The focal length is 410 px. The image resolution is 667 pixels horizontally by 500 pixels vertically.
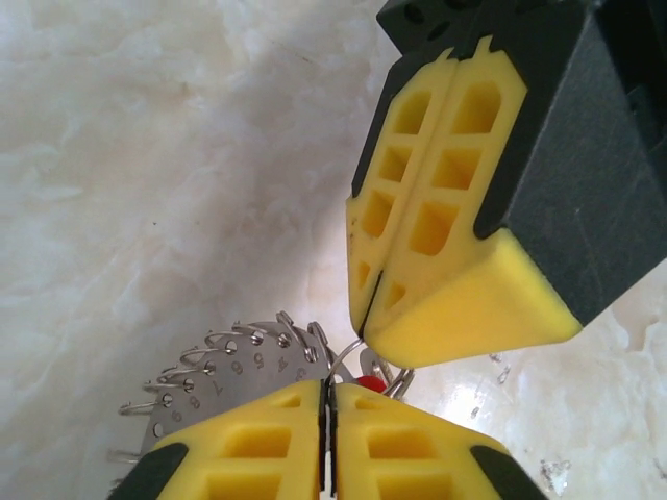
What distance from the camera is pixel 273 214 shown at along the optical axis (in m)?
0.207

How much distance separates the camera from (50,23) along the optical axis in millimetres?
226

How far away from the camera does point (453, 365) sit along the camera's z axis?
0.194 meters

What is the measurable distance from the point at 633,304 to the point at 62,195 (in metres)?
0.308

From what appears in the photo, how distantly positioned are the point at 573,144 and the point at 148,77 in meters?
0.227

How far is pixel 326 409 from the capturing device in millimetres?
86

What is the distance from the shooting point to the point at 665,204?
0.263ft

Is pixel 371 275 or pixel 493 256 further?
pixel 371 275

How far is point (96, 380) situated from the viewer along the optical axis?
157 millimetres

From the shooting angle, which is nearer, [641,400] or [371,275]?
[371,275]

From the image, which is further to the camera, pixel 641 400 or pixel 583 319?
pixel 641 400

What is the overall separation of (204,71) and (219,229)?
4.13 inches

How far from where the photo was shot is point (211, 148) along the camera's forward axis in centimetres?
21.5

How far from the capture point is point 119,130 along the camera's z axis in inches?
8.13

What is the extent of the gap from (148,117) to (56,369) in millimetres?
131

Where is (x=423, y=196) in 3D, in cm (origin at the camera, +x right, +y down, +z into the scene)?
(1.9, -1.1, 8.1)

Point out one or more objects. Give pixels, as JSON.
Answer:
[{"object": "keyring", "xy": [224, 367]}]

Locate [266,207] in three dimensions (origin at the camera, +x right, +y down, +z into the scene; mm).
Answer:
(-30, -23, 208)
